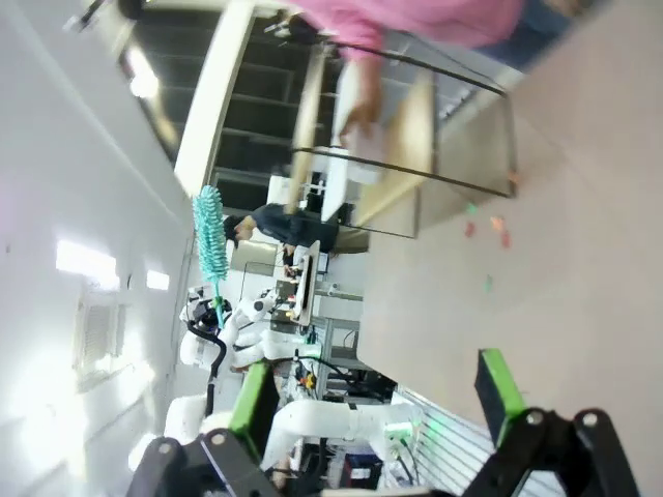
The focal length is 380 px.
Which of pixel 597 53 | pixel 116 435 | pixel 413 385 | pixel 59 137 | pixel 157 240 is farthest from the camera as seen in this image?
pixel 157 240

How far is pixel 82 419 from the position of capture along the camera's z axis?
2525 mm

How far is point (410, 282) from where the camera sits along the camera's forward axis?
0.933m

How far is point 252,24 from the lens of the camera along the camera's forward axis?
515.1cm

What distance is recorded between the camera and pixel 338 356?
7.906 feet

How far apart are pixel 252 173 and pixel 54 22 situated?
396.7 centimetres

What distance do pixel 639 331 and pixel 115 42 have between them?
673.9cm

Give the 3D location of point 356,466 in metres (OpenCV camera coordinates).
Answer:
(0.199, 1.307, 2.144)

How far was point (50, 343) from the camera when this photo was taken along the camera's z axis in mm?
2087

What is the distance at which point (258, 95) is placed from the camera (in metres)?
5.650

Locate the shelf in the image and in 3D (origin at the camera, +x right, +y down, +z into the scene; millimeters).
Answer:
(414, 145), at (142, -182, 570)

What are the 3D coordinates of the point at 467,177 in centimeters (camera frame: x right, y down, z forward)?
(28.6, -16.5, 71.0)

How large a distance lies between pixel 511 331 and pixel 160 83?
6120 mm

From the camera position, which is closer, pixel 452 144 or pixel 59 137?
pixel 452 144

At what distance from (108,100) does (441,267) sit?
9.003 ft

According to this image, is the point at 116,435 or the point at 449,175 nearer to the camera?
the point at 449,175

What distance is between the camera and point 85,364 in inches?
103.85

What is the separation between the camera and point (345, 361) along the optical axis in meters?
2.385
